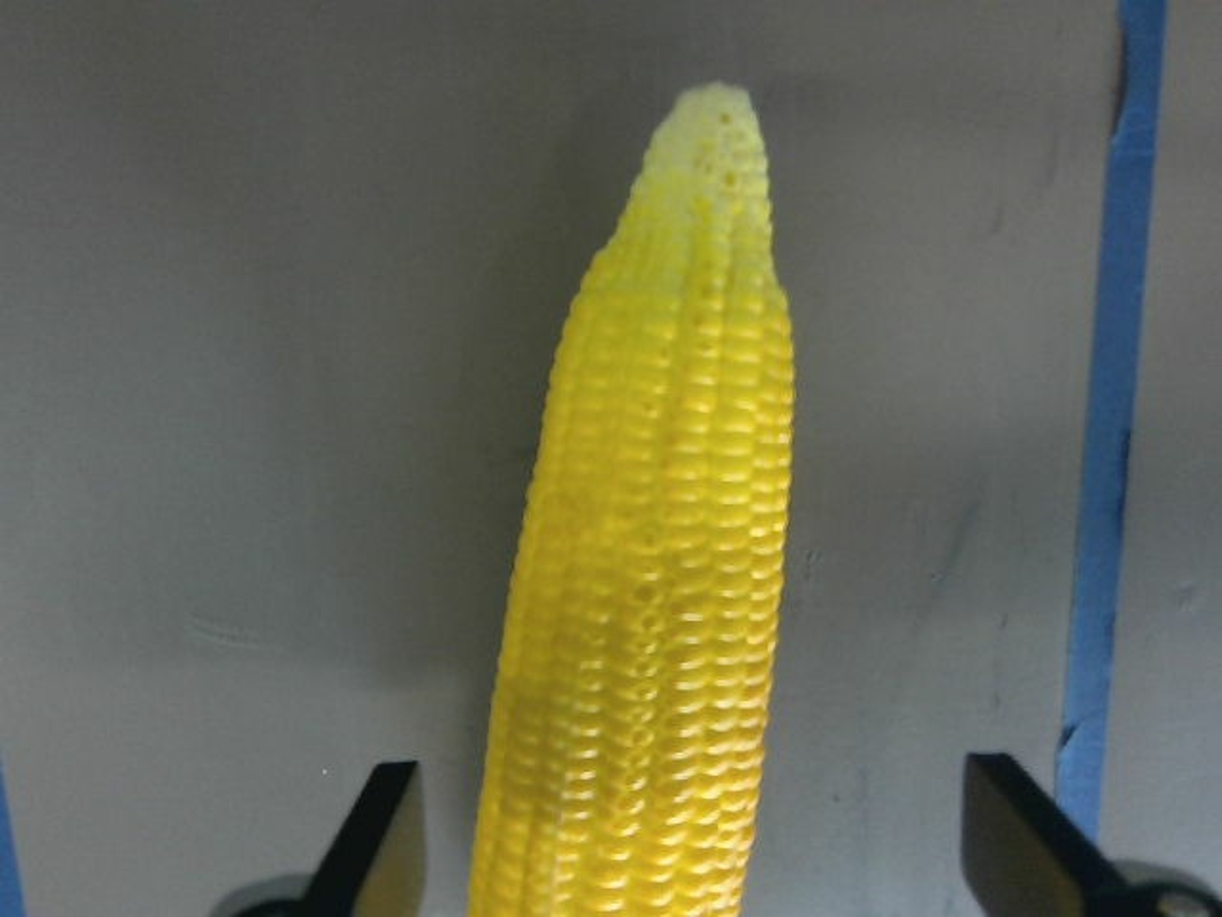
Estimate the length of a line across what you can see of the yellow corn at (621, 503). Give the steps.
Physical size ≈ 4.4 cm
Opposite edges: (529, 492), (784, 524)
Apparent size = √((784 − 529)² + (524 − 492)²) = 257 px
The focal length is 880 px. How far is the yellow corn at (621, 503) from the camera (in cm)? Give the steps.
Distance = focal length × physical size / apparent size = 880 × 4.4 / 257 = 15.1 cm
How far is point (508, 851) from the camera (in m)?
0.15
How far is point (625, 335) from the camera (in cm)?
14.3
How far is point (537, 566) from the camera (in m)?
0.15
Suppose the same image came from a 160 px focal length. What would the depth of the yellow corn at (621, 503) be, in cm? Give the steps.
Distance = focal length × physical size / apparent size = 160 × 4.4 / 257 = 2.7 cm
